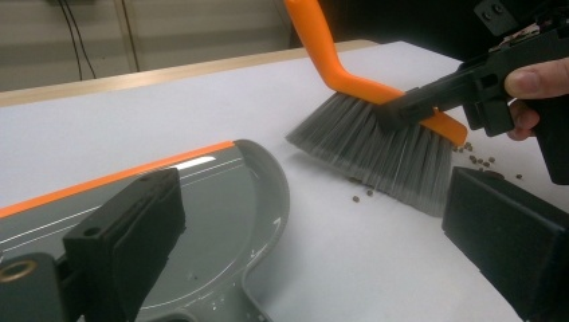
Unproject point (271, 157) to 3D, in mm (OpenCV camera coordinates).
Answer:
(-10, -3, 221)

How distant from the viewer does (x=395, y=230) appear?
0.701 ft

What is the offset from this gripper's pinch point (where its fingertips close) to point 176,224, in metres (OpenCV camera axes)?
(-0.041, 0.011, -0.029)

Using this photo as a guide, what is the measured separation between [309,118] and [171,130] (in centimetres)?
14.2

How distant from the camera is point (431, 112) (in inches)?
8.22

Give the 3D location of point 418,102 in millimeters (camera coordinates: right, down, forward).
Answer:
(96, -42, 210)

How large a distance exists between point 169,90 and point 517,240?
0.371 metres

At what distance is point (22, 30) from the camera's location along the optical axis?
102.8cm

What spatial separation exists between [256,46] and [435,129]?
160.4 centimetres

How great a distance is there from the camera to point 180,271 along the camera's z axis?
0.171 meters

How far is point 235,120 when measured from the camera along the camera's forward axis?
1.052ft

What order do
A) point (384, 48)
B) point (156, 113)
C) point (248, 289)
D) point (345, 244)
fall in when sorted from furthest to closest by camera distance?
1. point (384, 48)
2. point (156, 113)
3. point (345, 244)
4. point (248, 289)

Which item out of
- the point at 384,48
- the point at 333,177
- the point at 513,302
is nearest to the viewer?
the point at 513,302

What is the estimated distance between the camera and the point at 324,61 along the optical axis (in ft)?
0.766

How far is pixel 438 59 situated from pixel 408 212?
47.1 centimetres

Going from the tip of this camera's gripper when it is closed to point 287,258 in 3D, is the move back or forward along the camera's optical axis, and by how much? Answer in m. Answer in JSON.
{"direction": "forward", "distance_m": 0.074}

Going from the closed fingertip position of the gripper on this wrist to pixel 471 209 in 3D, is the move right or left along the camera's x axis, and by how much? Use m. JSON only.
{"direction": "right", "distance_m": 0.043}

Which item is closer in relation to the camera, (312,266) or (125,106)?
(312,266)

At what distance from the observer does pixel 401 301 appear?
0.171m

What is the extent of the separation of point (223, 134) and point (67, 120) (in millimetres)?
158

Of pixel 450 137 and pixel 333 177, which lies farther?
pixel 333 177

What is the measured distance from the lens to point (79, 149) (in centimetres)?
25.7

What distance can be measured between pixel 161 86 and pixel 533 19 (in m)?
0.367

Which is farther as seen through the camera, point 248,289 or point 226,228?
point 226,228

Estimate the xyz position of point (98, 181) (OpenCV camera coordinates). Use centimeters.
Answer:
(-14.1, 1.6, 22.0)

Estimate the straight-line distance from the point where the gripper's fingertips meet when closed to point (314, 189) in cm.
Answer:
12.9

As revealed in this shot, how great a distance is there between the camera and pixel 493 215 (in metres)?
0.075
